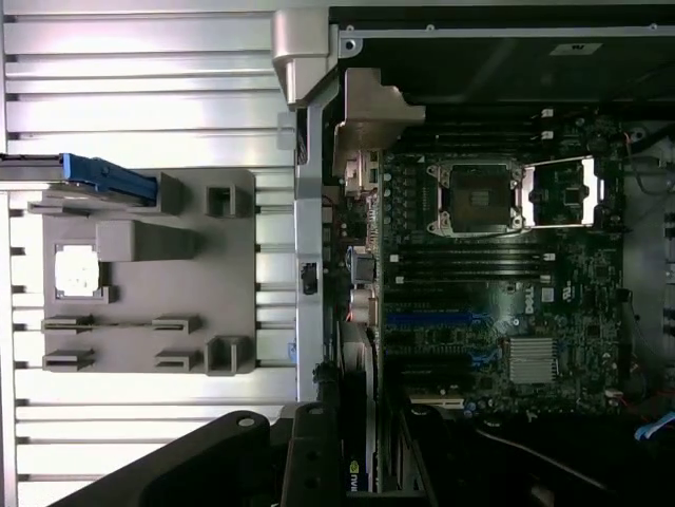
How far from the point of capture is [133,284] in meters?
0.422

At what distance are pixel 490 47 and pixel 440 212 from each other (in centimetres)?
15.4

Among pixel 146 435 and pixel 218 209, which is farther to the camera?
pixel 146 435

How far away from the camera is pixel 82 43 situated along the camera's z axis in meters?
0.424

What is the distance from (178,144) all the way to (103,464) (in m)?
0.343

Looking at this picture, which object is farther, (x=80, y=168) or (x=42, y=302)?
(x=42, y=302)

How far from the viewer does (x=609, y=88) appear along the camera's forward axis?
361mm

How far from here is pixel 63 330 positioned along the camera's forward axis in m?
0.398

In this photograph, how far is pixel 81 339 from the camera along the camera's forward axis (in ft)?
1.385

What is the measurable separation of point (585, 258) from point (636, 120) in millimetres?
151

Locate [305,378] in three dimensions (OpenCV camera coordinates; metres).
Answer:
(-0.019, 0.074, 0.258)

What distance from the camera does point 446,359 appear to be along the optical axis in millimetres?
407

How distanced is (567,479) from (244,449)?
0.068 m

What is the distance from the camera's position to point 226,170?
16.53 inches

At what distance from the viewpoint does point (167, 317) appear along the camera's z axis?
0.411 meters

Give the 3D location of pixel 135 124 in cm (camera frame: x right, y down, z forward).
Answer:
(-20.7, -13.8, 42.4)

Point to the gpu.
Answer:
[360, 465]

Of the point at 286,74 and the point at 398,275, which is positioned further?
the point at 398,275
